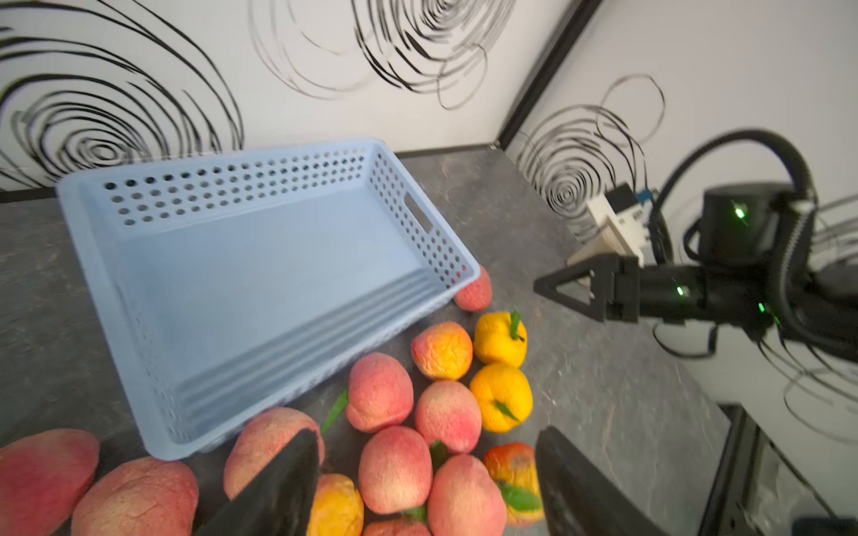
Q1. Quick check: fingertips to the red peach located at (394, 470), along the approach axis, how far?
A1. For the fingertips to be even with the red peach located at (394, 470), the arm must advance 9.0 cm.

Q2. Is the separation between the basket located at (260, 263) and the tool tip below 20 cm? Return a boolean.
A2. false

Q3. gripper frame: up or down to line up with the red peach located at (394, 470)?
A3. In the tool frame, the vertical direction toward the red peach located at (394, 470) is down.

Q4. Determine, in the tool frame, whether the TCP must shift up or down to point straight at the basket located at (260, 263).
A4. In the gripper's own frame, the vertical direction toward the basket located at (260, 263) is down.

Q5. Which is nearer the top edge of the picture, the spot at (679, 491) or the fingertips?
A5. The fingertips are closer to the top edge than the spot at (679, 491).

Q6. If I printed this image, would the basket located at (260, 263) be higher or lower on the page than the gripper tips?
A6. The basket located at (260, 263) is higher in the image.

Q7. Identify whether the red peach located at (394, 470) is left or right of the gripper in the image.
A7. Compared with the jaws, the red peach located at (394, 470) is off to the left.

